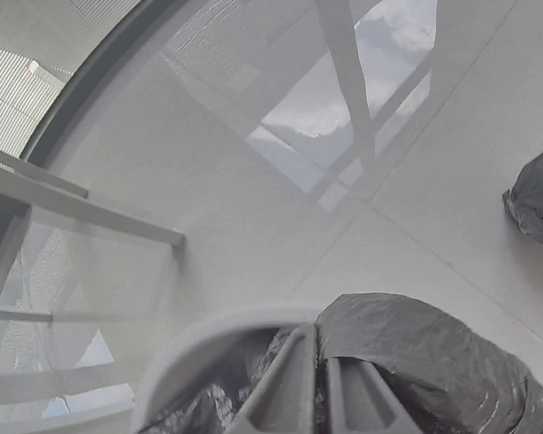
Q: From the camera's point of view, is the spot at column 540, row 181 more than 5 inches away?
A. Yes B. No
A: A
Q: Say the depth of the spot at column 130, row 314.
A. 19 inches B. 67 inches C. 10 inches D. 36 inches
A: A
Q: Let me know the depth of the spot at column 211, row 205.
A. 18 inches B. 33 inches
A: A
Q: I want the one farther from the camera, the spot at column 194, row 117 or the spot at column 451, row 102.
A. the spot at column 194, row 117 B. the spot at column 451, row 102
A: A
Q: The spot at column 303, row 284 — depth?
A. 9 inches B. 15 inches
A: B
